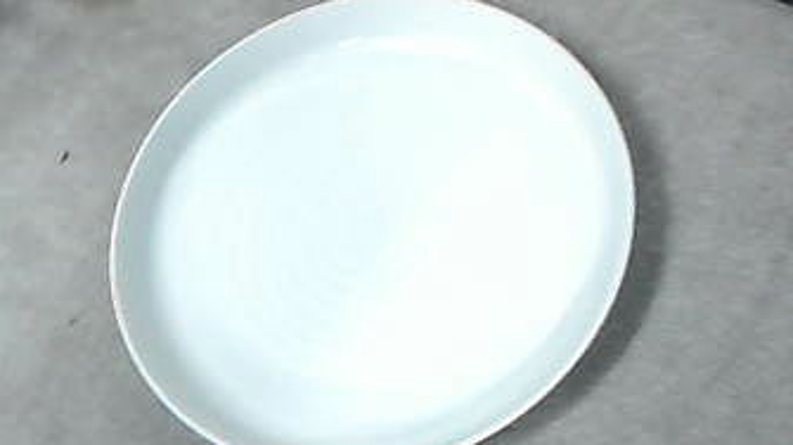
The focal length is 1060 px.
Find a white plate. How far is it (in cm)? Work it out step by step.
Pixel: (375, 218)
Opposite edges: (114, 233), (630, 233)
Span in pixels = 630 - 114 = 516 px
True span ≈ 18.3 cm
Distance = focal length * true span / span in pixels = 1060 * 18.3 / 516 = 37.6 cm
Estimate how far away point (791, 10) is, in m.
0.36
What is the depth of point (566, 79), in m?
0.37
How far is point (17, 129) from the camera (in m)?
0.47
